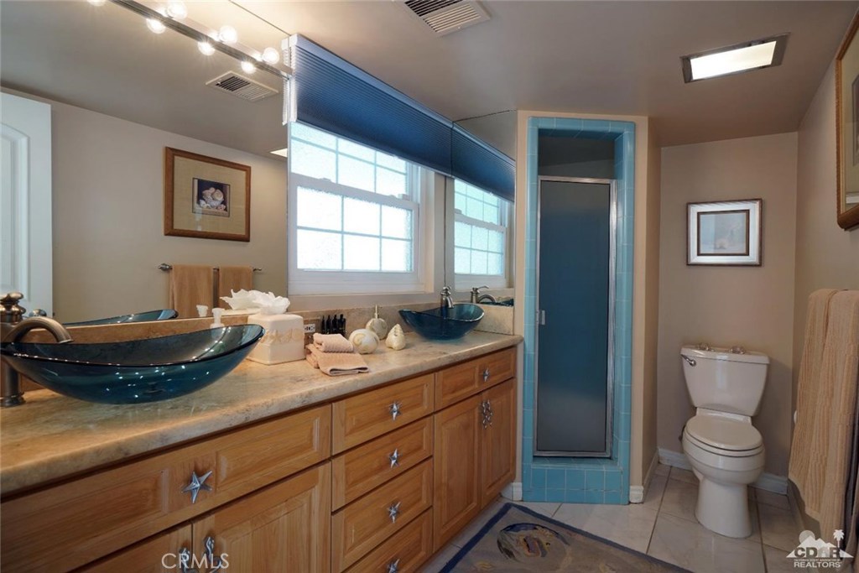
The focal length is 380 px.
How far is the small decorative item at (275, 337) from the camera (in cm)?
140.2
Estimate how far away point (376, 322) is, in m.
1.88
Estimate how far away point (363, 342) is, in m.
1.52
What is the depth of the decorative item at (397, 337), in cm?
161.7
